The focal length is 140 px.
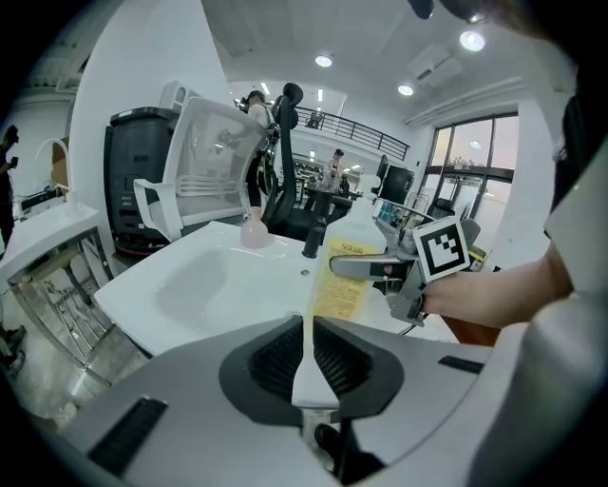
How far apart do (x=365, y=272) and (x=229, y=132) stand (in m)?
0.709

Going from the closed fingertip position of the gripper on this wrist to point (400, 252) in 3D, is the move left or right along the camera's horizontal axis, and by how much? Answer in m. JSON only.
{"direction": "right", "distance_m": 0.119}

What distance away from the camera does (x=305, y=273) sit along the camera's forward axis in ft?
1.238

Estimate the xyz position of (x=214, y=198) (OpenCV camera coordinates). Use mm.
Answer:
(-449, -233, 606)

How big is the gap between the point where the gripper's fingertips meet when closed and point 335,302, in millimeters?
123

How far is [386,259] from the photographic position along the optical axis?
0.178 meters

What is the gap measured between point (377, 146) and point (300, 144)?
3068mm

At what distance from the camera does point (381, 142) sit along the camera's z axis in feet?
15.226

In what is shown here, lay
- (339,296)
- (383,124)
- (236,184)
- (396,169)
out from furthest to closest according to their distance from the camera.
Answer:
1. (383,124)
2. (396,169)
3. (236,184)
4. (339,296)

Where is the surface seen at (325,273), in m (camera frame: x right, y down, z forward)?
(0.028, 0.041, 0.215)

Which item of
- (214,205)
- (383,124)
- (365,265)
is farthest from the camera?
(383,124)

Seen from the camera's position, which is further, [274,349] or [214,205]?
[214,205]

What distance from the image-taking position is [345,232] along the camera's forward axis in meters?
0.206

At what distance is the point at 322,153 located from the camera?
194.80 inches

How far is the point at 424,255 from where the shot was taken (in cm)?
14.4

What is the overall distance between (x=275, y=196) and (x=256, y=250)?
0.489m

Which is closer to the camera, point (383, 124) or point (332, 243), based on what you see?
point (332, 243)

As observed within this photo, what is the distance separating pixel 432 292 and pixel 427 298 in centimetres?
1.4

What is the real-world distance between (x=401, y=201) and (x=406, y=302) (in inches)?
79.28

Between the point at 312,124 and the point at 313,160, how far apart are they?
147.3 cm

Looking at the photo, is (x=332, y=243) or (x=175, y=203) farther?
(x=175, y=203)

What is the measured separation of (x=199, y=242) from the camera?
33.8 cm

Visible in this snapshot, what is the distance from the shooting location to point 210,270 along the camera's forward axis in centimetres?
30.3

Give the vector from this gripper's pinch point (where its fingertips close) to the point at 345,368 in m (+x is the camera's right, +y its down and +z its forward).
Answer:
(0.015, 0.020, -0.040)

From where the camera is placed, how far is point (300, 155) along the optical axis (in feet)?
16.467

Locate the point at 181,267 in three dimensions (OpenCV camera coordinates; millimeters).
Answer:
(-261, 44, 243)

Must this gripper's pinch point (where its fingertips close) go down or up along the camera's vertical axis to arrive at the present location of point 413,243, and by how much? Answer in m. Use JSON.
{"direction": "up", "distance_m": 0.058}
